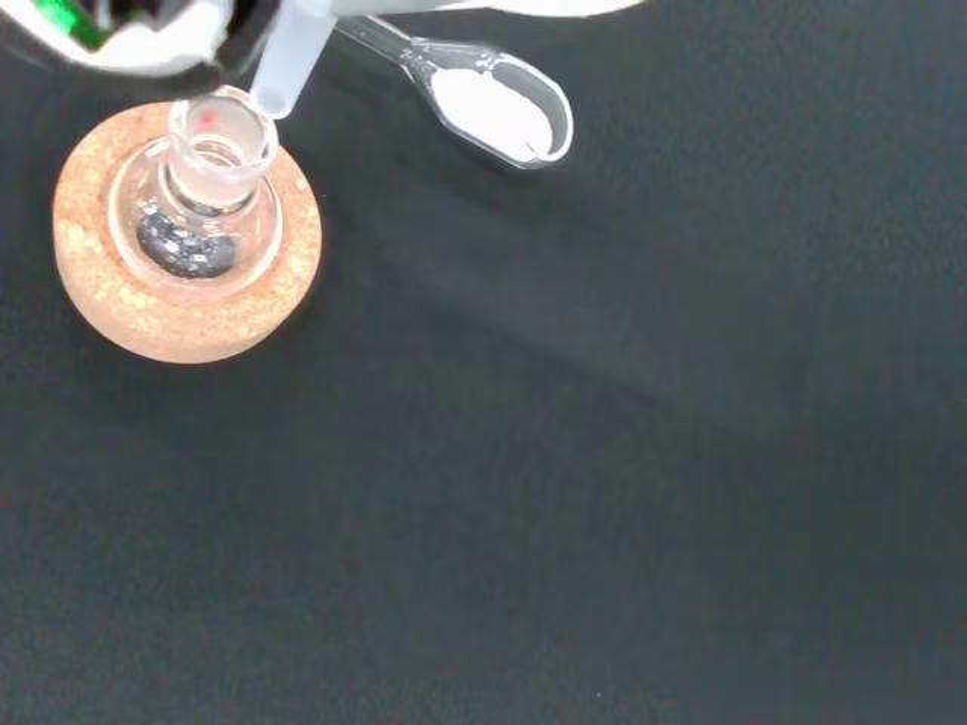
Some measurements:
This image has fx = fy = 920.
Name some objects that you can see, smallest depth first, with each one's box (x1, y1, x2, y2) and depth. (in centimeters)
- clear glass flask: [109, 86, 283, 301]; 27.1 cm
- round cork ring: [53, 103, 323, 364]; 27.5 cm
- white powder: [431, 68, 553, 162]; 36.3 cm
- clear plastic spoon: [335, 17, 574, 169]; 36.4 cm

